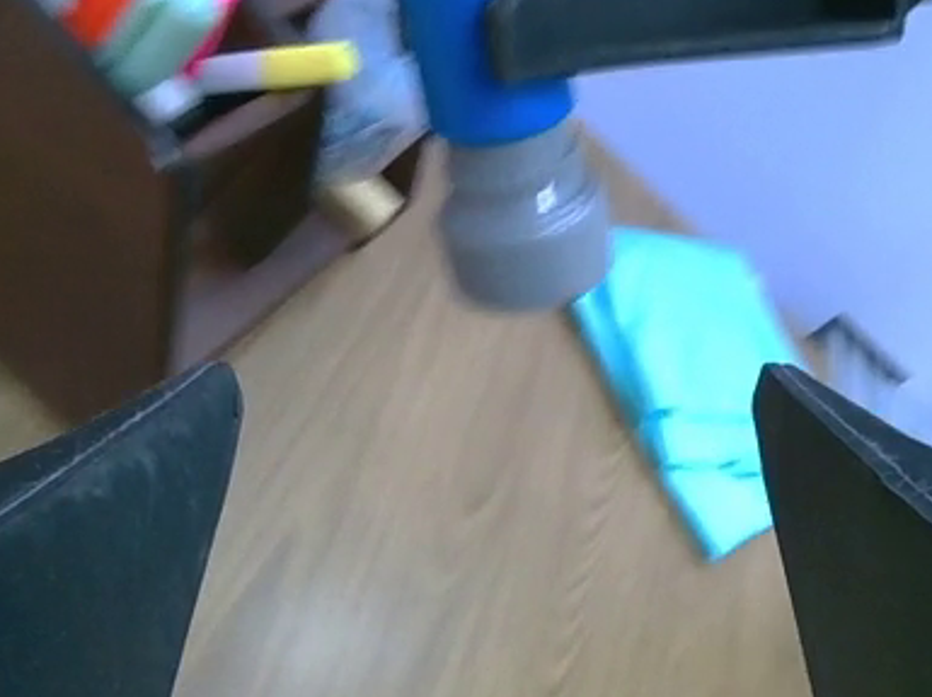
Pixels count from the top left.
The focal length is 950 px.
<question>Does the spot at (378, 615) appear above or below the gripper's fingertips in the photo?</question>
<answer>The spot at (378, 615) appears below the gripper's fingertips in the photo.</answer>
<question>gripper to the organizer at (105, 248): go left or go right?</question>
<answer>For the organizer, it's left.</answer>
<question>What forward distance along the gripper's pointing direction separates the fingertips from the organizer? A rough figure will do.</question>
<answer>Something like 10 cm.</answer>
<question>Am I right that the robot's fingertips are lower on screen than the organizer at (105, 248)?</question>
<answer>Yes.</answer>
